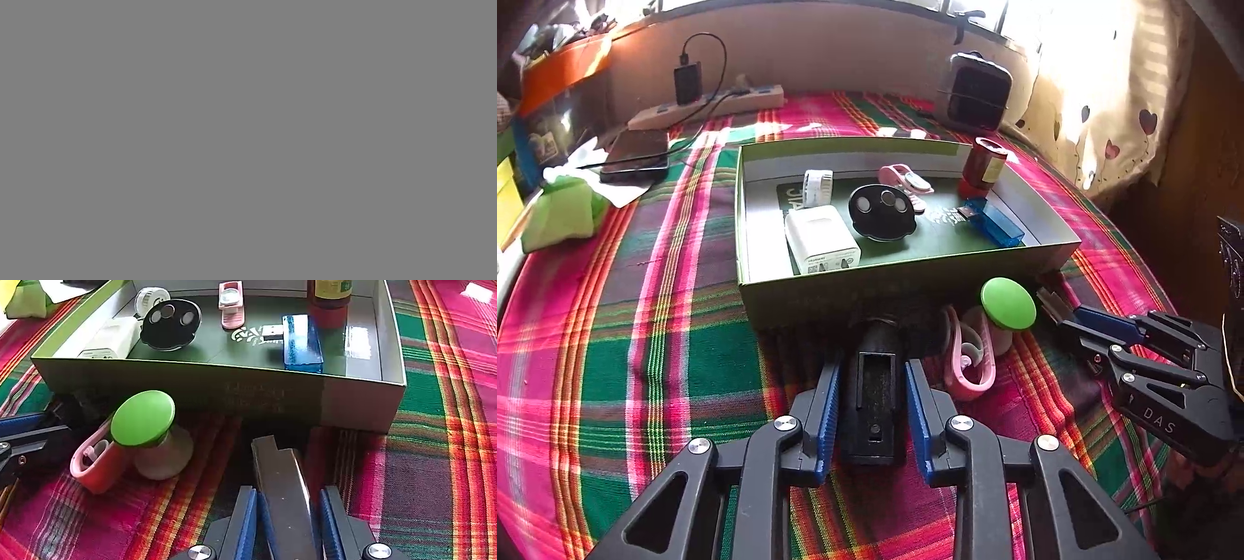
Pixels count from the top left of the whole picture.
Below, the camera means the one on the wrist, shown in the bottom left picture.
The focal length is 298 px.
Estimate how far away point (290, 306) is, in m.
0.229
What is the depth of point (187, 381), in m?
0.143
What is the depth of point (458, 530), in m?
0.115
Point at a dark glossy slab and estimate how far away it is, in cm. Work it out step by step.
Location: (289, 522)
Edge pixels: (263, 523), (312, 511)
Size in pixels = √((312 − 263)² + (523 − 511)²) = 50 px
Actual size ≈ 1.9 cm
Distance from the camera = focal length × actual size ÷ size in pixels = 298 × 1.9 ÷ 50 = 11.3 cm
